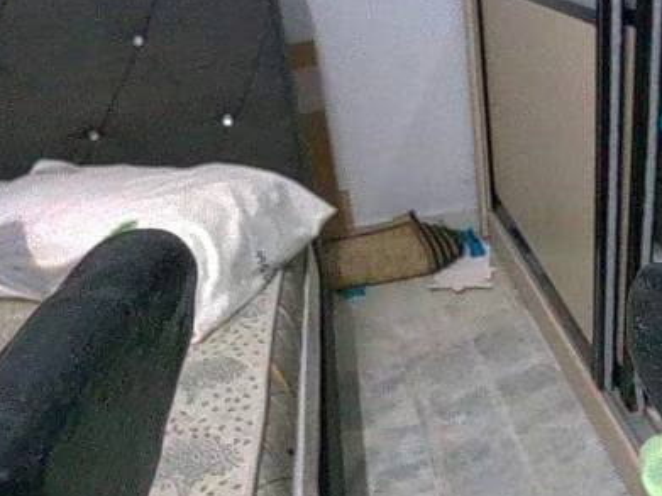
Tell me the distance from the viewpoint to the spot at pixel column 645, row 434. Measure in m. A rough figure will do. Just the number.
1.04
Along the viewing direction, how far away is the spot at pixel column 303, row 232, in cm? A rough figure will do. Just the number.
110
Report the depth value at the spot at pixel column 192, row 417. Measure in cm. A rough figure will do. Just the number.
79
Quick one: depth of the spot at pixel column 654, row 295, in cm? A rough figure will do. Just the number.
9
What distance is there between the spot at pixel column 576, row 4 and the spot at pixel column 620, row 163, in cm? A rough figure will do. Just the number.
27
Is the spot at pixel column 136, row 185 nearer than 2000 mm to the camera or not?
Yes
